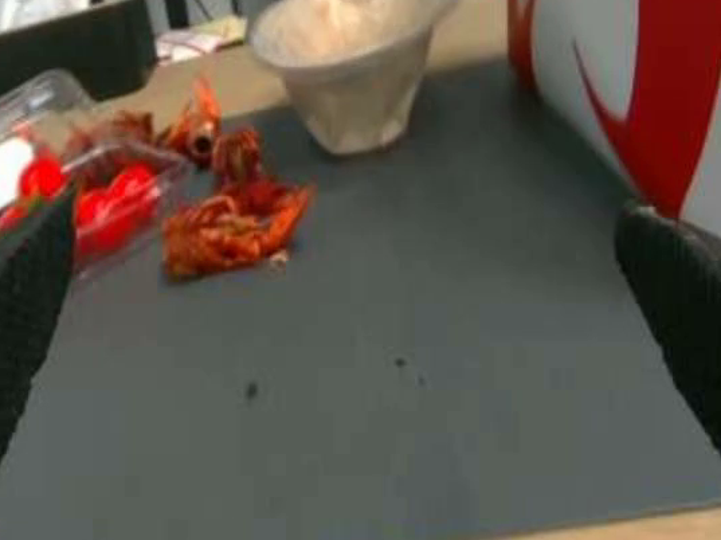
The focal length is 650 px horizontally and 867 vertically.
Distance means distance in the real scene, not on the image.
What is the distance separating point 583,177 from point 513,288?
0.095 metres

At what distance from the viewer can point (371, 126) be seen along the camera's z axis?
44.4 cm

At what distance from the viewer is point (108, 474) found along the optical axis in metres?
0.258

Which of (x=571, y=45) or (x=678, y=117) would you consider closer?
(x=678, y=117)

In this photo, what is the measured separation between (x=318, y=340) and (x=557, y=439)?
10.9cm

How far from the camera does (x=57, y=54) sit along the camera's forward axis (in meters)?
0.681

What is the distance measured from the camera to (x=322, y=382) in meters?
0.279

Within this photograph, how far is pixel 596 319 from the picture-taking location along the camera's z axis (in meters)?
0.281

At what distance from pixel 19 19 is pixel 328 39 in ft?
1.390

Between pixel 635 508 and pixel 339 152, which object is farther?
pixel 339 152

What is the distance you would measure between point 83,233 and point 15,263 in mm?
305

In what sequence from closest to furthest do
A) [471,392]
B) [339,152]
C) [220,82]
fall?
[471,392] < [339,152] < [220,82]

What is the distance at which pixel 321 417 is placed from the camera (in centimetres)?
26.1

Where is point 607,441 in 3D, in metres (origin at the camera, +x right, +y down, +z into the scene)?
(0.081, 0.042, 0.232)

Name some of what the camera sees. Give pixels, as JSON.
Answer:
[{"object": "beige bowl", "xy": [353, 50]}]

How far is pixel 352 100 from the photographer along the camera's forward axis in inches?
16.49

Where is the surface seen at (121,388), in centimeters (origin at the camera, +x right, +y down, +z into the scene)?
(-11.1, 4.2, 29.7)

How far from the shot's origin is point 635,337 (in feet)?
0.882
